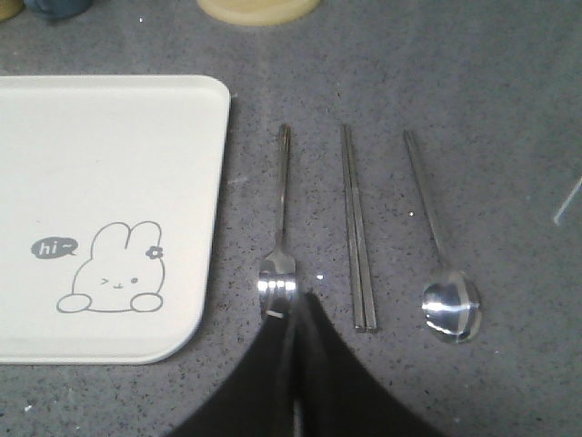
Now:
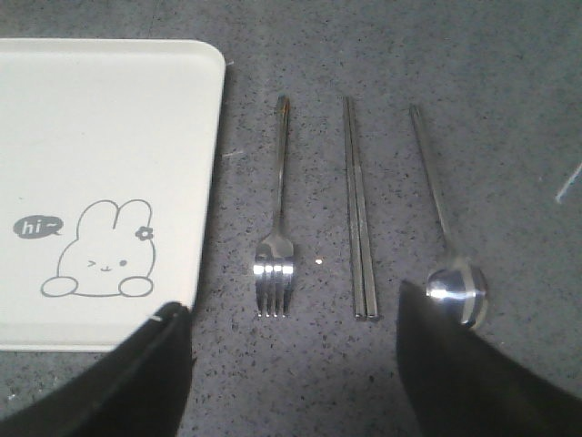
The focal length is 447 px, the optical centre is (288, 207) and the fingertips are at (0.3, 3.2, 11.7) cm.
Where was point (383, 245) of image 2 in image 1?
[380, 260]
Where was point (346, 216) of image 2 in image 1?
[345, 234]
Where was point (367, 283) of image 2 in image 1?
[366, 297]
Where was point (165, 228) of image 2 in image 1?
[174, 248]
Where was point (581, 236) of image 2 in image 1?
[569, 250]
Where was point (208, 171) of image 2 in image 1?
[214, 194]
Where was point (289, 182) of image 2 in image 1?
[290, 203]
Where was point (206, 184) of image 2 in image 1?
[213, 206]
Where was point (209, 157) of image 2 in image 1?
[215, 182]
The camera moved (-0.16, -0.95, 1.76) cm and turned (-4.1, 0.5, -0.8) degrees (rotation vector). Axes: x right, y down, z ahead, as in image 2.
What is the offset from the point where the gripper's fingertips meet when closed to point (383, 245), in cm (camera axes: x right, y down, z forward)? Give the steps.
Match in image 1: (380, 260)
Lens distortion: small
Corrected for the turn = (380, 260) rotated by (4.1, -0.5, 0.8) degrees = (375, 229)
Shift in y = 229 - 245 = -16 px
Pixels from centre = 229 - 207 = 22 px
Depth = (focal length · move down - pixels from centre · move ahead) / shift = (447 · (-0.95) - 22 · 1.76) / (-16) = (-424.65 - 38.72) / (-16) = -463.37 / (-16) = 29.0 cm
Right of the camera = (x - centre x) · depth / focal length = (383 - 288) · 29.0 / 447 = 6.2 cm
Down from the camera = (y - centre y) · depth / focal length = (245 - 207) · 29.0 / 447 = 2.5 cm
Offset = (right, down, depth) - fingertips = (6.2, 2.5, 29.0) - (0.3, 3.2, 11.7) = (5.9, -0.7, 17.3) cm
Between the fingers? no
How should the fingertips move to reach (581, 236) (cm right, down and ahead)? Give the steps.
Match in image 1: (569, 250)
Lens distortion: small
Corrected for the turn = (569, 250) rotated by (4.1, -0.5, 0.8) degrees = (562, 222)
Shift in x = 562 - 581 = -19 px
Pixels from centre = 562 - 288 = 274 px
Depth = (focal length · move right - pixels from centre · move ahead) / shift = (447 · (-0.16) - 274 · 1.76) / (-19) = (-71.52 - 482.24) / (-19) = -553.76 / (-19) = 29.1 cm
Right of the camera ≈ 18.9 cm
Down from the camera ≈ 1.8 cm
Offset = (right, down, depth) - fingertips = (18.9, 1.8, 29.1) - (0.3, 3.2, 11.7) = (18.6, -1.4, 17.4) cm
Between the fingers? no
